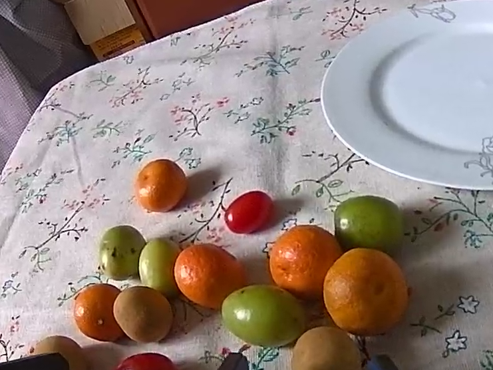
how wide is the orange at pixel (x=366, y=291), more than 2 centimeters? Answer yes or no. yes
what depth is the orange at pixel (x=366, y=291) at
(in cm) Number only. 18.8
